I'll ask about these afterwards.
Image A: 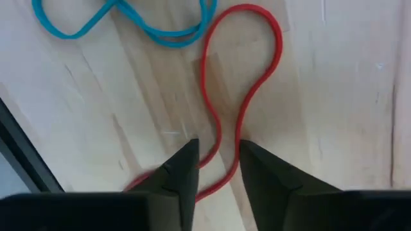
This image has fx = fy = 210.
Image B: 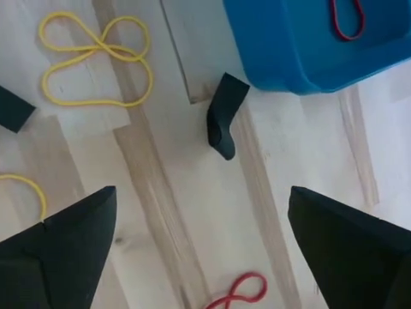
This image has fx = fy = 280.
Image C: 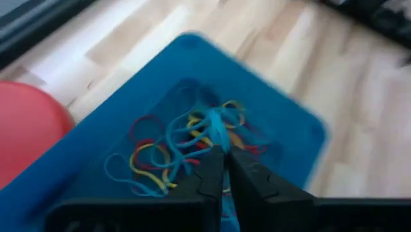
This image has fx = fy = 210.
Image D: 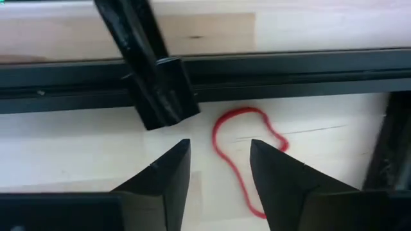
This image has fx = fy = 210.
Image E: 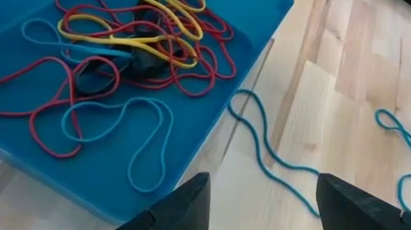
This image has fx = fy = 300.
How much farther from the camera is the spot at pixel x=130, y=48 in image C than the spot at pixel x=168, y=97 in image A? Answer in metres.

0.226 m

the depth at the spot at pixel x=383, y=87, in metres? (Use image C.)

0.365 m

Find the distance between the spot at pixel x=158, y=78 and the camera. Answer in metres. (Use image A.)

0.083 m

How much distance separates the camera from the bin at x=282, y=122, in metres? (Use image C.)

0.266 m

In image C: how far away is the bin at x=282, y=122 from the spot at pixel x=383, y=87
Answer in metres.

0.245 m

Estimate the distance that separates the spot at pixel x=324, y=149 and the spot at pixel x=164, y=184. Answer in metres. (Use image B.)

0.137 m

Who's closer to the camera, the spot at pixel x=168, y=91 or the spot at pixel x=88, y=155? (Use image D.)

the spot at pixel x=168, y=91

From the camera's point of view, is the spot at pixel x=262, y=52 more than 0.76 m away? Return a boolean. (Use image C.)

false

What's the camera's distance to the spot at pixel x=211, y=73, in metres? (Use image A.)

0.083 m

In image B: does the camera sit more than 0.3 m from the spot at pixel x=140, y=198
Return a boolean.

false

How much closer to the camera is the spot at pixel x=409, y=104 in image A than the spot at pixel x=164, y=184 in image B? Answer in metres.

0.116 m

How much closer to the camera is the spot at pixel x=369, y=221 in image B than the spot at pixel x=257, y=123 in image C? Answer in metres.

0.210 m

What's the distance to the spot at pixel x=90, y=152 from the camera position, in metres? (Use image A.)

0.091 m

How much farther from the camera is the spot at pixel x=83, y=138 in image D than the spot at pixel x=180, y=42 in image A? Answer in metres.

0.041 m

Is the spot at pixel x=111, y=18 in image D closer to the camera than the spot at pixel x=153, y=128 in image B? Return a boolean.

true

